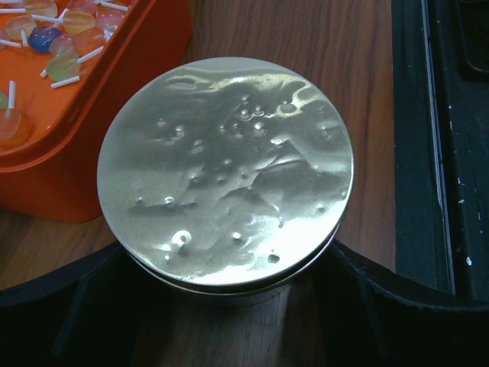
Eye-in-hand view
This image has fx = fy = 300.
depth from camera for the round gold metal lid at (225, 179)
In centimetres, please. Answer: Estimated at 8.9 centimetres.
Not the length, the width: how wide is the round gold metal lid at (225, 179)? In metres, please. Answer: Maybe 0.078 metres.
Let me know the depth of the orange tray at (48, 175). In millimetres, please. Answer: Estimated at 120 millimetres.
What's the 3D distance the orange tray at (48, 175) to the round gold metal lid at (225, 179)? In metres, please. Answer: Approximately 0.080 metres.
